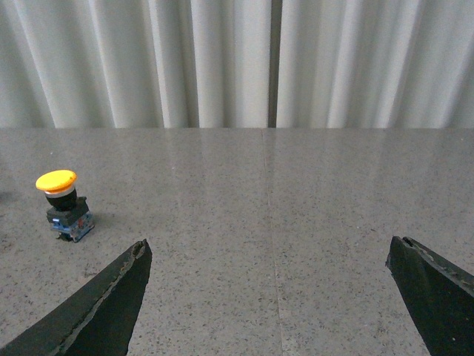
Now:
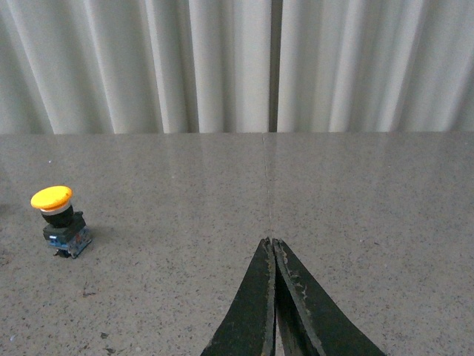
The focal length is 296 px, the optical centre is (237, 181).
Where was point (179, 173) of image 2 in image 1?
[179, 164]
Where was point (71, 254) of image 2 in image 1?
[73, 238]
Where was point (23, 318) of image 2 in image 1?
[25, 296]
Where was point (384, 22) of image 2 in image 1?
[382, 20]
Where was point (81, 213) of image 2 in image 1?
[84, 198]
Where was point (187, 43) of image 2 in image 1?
[188, 39]
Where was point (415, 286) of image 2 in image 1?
hidden
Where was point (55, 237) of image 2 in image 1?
[57, 220]
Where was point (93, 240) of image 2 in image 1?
[95, 226]
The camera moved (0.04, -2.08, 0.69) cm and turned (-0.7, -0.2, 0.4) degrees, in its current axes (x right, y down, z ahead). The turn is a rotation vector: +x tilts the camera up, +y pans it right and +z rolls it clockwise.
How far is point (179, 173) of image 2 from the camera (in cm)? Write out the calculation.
Same point in image 1: (179, 164)
Lens distortion: small
Corrected for the turn = (179, 164) rotated by (0.7, 0.2, -0.4) degrees = (180, 161)
Shift in y = 161 − 173 = -12 px
Pixels from centre = 161 − 181 = -20 px
Depth = (focal length × move down − pixels from centre × move ahead) ÷ shift = (296 × (-2.08) − (-20) × 0.69) ÷ (-12) = (-615.68 − (-13.8)) ÷ (-12) = -601.88 ÷ (-12) = 50.2 cm
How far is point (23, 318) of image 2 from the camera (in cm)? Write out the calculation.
Same point in image 1: (25, 296)
Lens distortion: small
Corrected for the turn = (25, 296) rotated by (0.7, 0.2, -0.4) degrees = (28, 293)
Shift in y = 293 − 318 = -25 px
Pixels from centre = 293 − 181 = 112 px
Depth = (focal length × move down − pixels from centre × move ahead) ÷ shift = (296 × (-2.08) − 112 × 0.69) ÷ (-25) = (-615.68 − 77.28) ÷ (-25) = -692.96 ÷ (-25) = 27.7 cm
